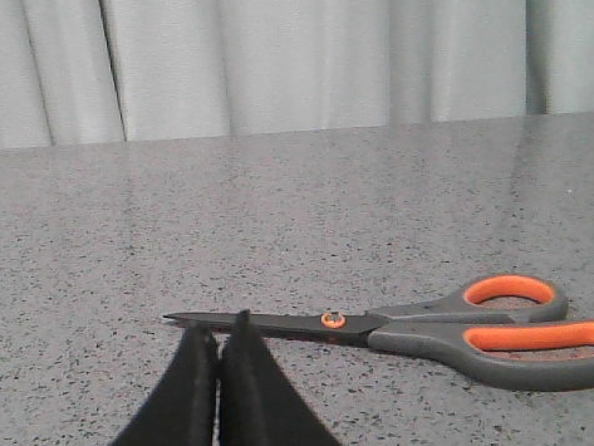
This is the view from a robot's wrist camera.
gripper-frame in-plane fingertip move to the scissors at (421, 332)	8.9 cm right, 8.0 cm down
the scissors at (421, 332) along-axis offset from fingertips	13.3 cm
